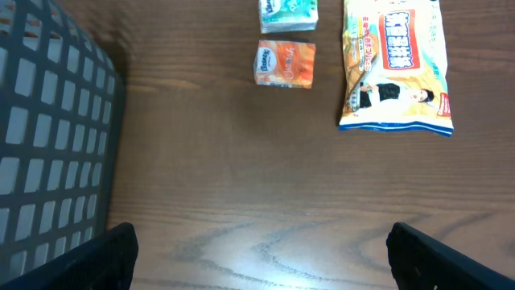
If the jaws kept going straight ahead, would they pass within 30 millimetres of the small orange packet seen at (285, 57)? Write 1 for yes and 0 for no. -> 0
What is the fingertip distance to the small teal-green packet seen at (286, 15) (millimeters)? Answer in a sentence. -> Distance is 312 millimetres.
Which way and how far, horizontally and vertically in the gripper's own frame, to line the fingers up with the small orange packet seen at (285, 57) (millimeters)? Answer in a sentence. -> Go 32 millimetres right and 27 millimetres up.
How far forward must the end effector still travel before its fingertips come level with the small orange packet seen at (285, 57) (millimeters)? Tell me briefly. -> 273 millimetres forward.
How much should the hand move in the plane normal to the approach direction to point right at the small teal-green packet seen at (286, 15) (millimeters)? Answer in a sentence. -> You'd move 35 millimetres right and 75 millimetres up.
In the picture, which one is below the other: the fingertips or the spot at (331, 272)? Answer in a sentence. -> The spot at (331, 272) appears below the fingertips in the picture.
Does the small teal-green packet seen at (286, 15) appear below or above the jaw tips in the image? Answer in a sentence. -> The small teal-green packet seen at (286, 15) appears above the jaw tips in the image.
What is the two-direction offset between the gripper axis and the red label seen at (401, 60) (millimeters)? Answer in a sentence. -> Shift 169 millimetres right and 28 millimetres up.
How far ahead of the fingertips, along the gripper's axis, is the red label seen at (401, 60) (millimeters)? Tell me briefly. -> Estimated 253 millimetres.
